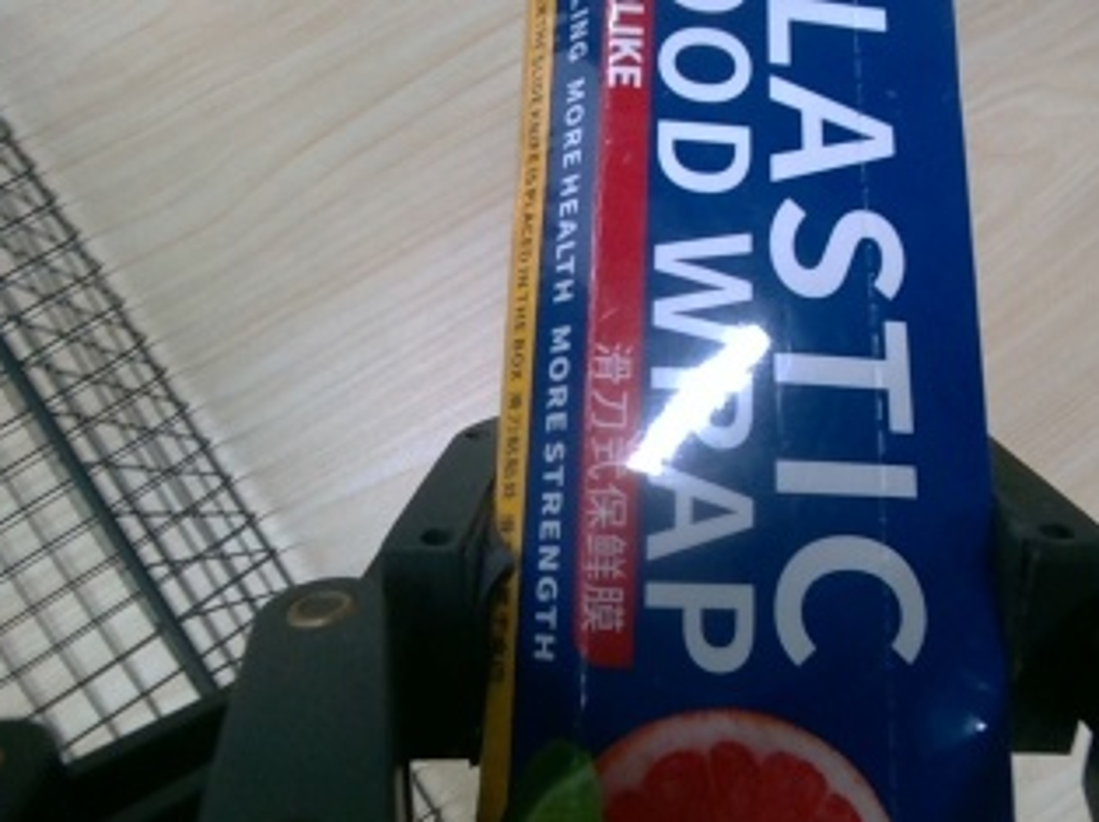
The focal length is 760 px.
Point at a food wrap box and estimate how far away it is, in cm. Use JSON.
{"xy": [750, 680], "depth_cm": 7.0}
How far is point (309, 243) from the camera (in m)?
0.238
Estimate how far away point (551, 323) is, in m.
0.080
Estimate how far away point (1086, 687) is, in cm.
7.4
